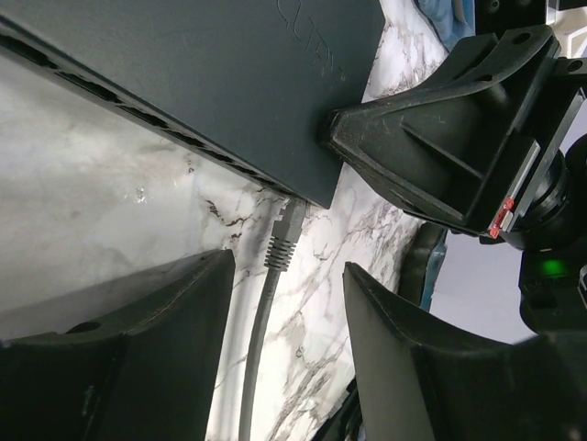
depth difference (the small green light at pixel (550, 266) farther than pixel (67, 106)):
0.151 m.
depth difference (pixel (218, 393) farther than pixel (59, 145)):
0.089 m.
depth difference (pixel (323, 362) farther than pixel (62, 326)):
0.208 m.
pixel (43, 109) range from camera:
0.081 m.
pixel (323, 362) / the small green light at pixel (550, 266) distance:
0.185 m.
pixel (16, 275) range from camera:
0.084 m.
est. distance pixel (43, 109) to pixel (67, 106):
0.005 m.
